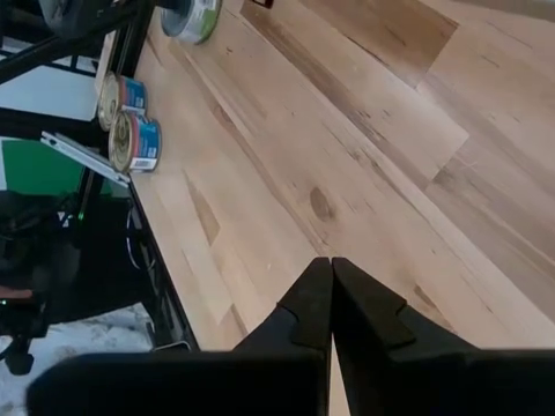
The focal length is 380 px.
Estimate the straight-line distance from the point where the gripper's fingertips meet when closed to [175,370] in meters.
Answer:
0.078

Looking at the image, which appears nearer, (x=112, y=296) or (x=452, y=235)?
(x=452, y=235)

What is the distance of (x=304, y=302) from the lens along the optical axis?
0.076 m

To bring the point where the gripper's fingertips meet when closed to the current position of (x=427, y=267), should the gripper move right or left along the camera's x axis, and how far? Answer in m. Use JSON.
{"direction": "right", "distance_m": 0.076}

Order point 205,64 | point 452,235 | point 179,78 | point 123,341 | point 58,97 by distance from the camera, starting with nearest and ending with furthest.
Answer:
1. point 452,235
2. point 205,64
3. point 179,78
4. point 123,341
5. point 58,97

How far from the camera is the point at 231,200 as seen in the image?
1.282 ft

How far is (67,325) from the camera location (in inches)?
78.45

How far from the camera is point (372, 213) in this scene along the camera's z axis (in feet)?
0.848

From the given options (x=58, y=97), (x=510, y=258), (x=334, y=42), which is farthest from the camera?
(x=58, y=97)

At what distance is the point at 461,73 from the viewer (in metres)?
0.212

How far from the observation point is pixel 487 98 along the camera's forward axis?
20.1 cm

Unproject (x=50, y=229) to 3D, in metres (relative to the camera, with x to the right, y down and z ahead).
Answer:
(-0.470, 0.044, 0.799)

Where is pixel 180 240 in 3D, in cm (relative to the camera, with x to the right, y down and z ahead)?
(-12.0, 4.1, 47.8)

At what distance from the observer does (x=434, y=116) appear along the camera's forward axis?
22.4cm

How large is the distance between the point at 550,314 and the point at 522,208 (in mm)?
54

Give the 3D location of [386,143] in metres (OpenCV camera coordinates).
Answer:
(0.074, -0.044, 0.250)

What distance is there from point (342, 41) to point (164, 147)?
315 millimetres

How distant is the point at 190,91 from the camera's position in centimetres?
46.5

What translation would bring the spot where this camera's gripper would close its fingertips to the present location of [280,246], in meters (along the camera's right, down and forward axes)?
(-0.014, 0.016, 0.224)

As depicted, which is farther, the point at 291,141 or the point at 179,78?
the point at 179,78

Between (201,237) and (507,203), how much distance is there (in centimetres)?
32.4

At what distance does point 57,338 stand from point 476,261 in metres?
2.209

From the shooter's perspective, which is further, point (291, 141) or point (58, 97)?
point (58, 97)

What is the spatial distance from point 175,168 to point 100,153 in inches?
9.19

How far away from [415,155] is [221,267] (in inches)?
9.66

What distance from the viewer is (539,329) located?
0.590ft

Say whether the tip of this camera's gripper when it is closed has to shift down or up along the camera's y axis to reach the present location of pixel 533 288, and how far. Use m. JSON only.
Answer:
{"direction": "down", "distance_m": 0.023}
